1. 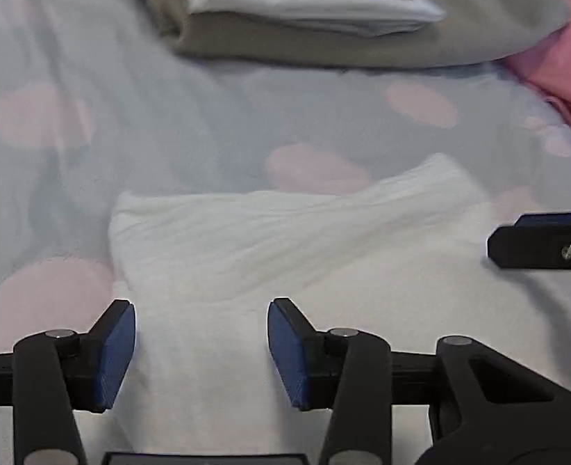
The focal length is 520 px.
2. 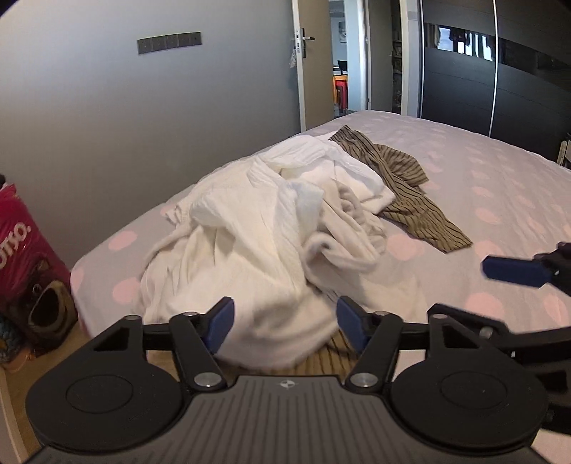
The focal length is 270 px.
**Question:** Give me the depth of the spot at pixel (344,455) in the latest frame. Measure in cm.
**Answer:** ~3.6cm

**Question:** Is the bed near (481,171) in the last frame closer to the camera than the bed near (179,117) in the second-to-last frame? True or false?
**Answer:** False

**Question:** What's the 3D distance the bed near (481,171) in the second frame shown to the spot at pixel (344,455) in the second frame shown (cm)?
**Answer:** ~97.1cm

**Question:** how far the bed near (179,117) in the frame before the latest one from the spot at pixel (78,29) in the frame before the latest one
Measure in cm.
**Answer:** ~13.7cm

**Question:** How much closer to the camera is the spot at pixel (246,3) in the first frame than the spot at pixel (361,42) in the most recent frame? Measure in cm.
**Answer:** 256.9cm

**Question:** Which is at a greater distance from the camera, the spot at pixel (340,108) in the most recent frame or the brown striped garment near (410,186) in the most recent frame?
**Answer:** The spot at pixel (340,108) in the most recent frame

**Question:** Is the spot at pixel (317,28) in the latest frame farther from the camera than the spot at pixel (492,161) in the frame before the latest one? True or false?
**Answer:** True

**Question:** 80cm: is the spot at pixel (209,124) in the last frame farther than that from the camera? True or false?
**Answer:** True

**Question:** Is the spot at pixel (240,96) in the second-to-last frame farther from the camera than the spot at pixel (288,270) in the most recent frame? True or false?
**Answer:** True

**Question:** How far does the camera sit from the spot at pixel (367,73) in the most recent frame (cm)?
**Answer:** ~319.4cm

